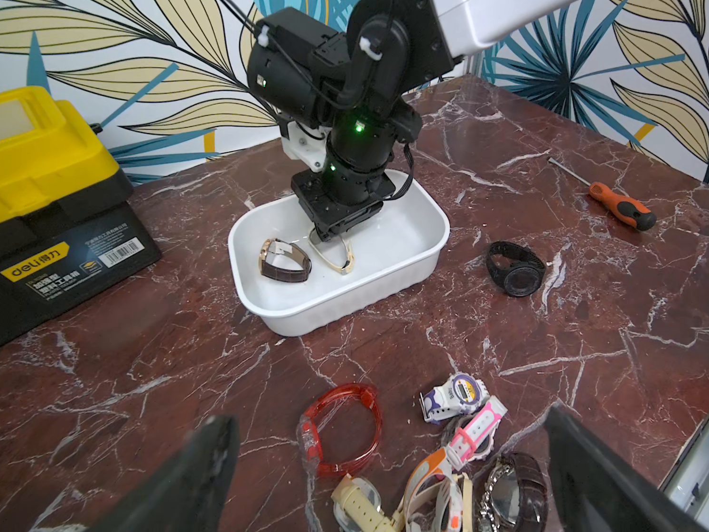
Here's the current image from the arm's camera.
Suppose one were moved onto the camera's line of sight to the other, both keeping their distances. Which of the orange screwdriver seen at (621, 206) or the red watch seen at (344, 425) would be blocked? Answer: The orange screwdriver.
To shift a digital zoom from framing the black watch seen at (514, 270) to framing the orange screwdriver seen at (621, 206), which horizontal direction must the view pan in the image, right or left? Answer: Right.
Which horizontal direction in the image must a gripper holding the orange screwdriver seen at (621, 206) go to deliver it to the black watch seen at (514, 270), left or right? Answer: Left.
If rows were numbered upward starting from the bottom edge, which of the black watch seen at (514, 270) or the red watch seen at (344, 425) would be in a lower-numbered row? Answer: The red watch.
